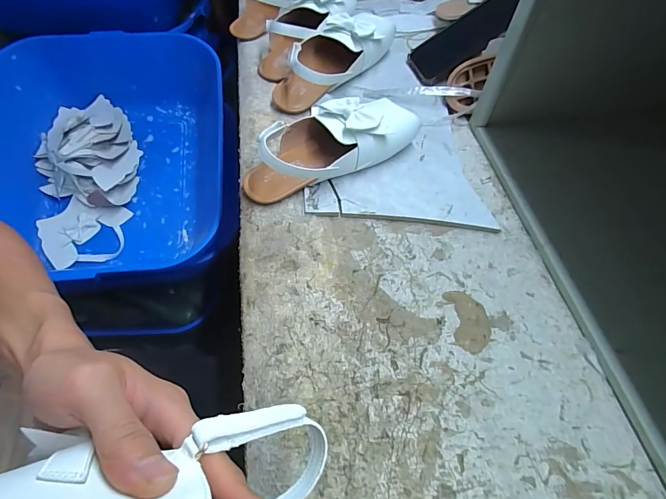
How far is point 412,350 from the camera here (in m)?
0.35

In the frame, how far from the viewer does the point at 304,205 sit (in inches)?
16.59

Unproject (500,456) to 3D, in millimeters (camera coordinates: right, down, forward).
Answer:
(126, 159, 305)

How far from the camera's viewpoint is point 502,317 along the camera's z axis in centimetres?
36.8

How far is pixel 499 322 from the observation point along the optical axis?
36.5cm

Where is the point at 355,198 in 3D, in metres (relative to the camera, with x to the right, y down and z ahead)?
(0.023, -0.058, 0.426)

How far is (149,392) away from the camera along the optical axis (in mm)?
191

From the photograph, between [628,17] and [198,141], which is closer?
[628,17]

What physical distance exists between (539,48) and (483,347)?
1.062 ft

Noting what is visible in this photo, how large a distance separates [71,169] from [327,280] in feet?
2.26

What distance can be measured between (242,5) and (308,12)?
0.19m

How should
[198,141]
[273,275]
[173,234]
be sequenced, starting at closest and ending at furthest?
[273,275] → [173,234] → [198,141]

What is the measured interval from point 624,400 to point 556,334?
0.209ft

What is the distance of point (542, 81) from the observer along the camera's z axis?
0.46 metres

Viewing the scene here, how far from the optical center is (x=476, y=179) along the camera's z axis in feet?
1.50

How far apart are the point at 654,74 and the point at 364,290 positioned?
1.263 ft

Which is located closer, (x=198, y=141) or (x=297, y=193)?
(x=297, y=193)

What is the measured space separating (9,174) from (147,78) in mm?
384

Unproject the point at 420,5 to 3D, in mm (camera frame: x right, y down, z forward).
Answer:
(138, -397, 628)

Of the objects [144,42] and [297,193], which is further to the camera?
[144,42]

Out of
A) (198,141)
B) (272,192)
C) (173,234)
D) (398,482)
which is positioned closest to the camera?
(398,482)

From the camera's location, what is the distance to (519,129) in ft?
1.58

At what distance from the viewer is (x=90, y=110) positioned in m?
0.82
